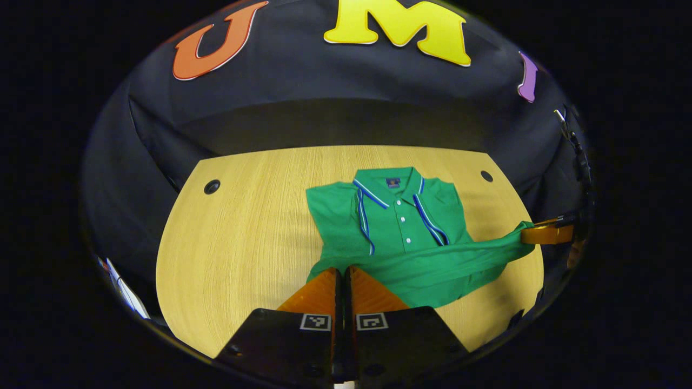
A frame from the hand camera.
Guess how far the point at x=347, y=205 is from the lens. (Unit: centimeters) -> 33.2 cm
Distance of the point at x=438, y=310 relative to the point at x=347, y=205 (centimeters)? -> 28.0 cm
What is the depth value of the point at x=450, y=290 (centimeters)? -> 20.5 cm
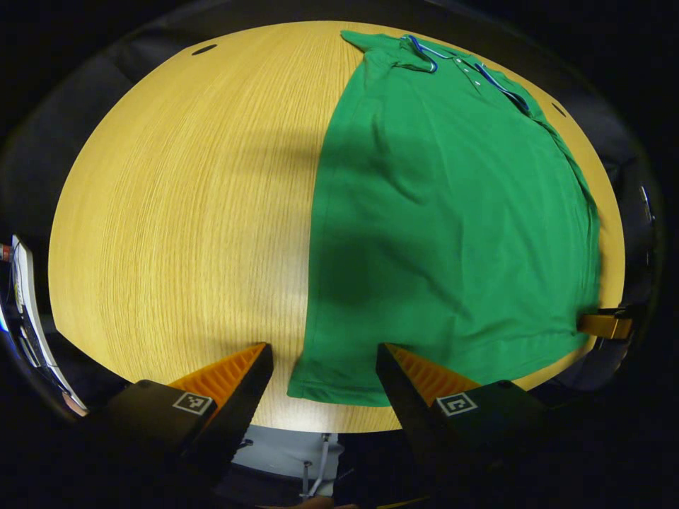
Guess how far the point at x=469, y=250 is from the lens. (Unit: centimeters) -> 13.6 cm
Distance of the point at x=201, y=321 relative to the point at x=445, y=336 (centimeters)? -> 16.4 cm
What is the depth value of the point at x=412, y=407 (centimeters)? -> 7.6 cm
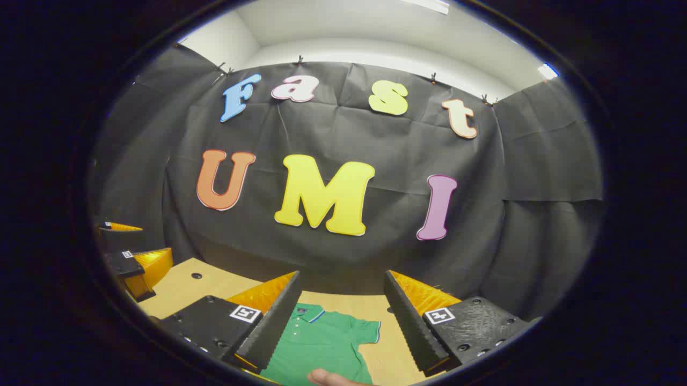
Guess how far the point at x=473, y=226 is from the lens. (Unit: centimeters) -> 63.0 cm
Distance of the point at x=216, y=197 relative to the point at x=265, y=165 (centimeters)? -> 29.0 cm
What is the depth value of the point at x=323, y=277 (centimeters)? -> 64.9 cm
